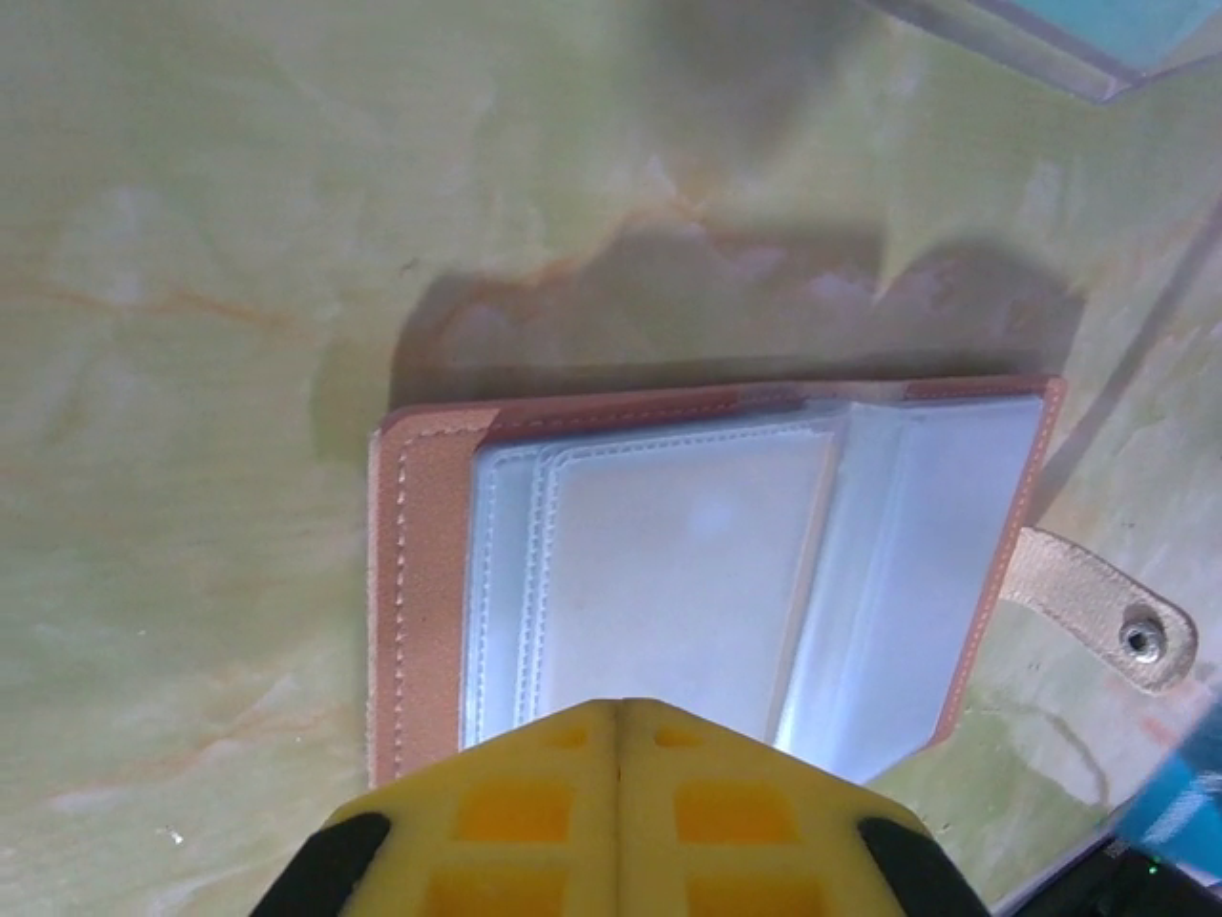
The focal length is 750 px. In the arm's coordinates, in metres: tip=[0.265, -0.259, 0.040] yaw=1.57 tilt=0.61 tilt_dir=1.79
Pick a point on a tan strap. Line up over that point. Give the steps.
Tan strap: at (1117, 616)
Going straight down, the gripper lands at: (552, 625)
Gap right in the picture ≈ 0.135 m
Gap up in the picture ≈ -0.036 m
Picture right, in the arm's axes = (cos(yaw), sin(yaw)) = (cos(1.57), sin(1.57)) = (0.001, 1.000)
Picture up, in the arm's axes = (-sin(yaw), cos(yaw)) = (-1.000, 0.001)
Move = gap right × picture right + gap up × picture up = 0.135 × (0.001, 1.000) + (-0.036) × (-1.000, 0.001) = (0.036, 0.135) m
Goal = tip + move = (0.265, -0.259) + (0.036, 0.135) = (0.301, -0.124) m
Distance to move = √(0.036² + 0.135²) = 0.140 m
Lined up before the move (within 0.02 m)? 0.140 ≥ 0.02, so no
